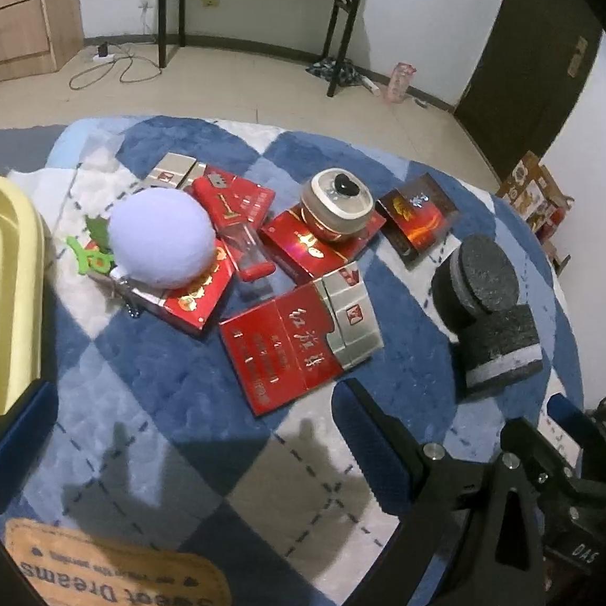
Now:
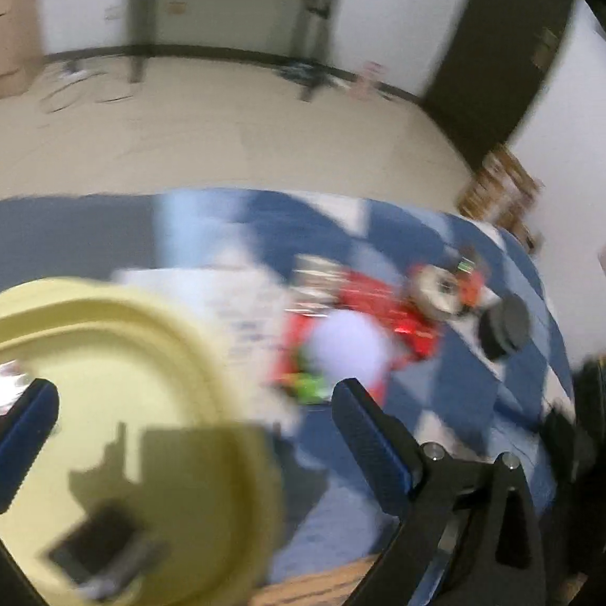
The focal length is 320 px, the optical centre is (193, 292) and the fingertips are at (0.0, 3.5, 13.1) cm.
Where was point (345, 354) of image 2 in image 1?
[147, 225]
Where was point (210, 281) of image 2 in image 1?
[75, 177]
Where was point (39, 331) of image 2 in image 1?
out of view
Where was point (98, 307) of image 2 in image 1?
out of view
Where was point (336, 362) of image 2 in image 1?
[131, 233]
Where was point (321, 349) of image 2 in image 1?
[119, 219]
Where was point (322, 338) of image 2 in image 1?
[124, 207]
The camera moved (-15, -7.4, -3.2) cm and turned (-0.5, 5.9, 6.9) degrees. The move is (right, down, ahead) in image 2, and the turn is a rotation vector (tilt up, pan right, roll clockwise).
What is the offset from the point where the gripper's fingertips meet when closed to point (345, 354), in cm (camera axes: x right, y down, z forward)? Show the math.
Same point in image 1: (147, 225)
Lens distortion: large, but it has little effect on this depth
Corrected for the turn = (147, 225) rotated by (0.5, -5.9, -6.9) degrees = (105, 229)
Disparity in x = 105 − 345 = -240 px
Pixels from centre = 105 − 193 = -88 px
Depth = (focal length × move right − pixels from centre × move ahead) / disparity = (320 × (-15) − (-88) × (-3.2)) / (-240) = (-4800 − 281.6) / (-240) = -5081.6 / (-240) = 21.2 cm
Right of the camera ≈ 11.1 cm
Down from the camera ≈ 4.5 cm
From the fingertips = (right, down, depth) − fingertips = (11.1, 4.5, 21.2) − (0.0, 3.5, 13.1) = (11.1, 1.0, 8.1) cm
Is that point where the fingertips would close? no
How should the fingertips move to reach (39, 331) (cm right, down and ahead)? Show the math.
Same point in image 1: out of view, so can't triangulate
Depth by eye ≈ 21.6 cm
Right of the camera ≈ -11.4 cm
Down from the camera ≈ 2.9 cm
From the fingertips = (right, down, depth) − fingertips = (-11.4, 2.9, 21.6) − (0.0, 3.5, 13.1) = (-11.4, -0.6, 8.5) cm
Is that point where the fingertips would close? no
